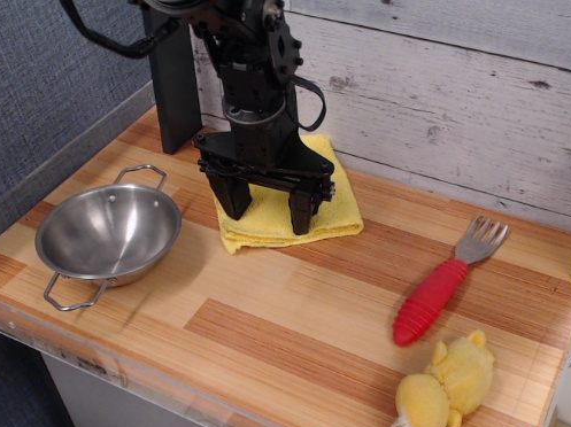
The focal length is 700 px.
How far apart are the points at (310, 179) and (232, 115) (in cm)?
7.1
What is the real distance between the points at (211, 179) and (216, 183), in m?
0.004
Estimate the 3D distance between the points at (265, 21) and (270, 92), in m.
0.058
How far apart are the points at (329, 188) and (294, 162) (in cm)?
2.9
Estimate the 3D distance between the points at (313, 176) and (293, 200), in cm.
2.1
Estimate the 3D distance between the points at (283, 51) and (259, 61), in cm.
1.7
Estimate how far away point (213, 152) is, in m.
0.474
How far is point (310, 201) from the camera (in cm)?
47.1
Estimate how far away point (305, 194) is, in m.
0.465
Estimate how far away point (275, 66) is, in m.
0.399
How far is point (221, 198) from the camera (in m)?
0.499
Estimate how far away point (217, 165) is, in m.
0.486
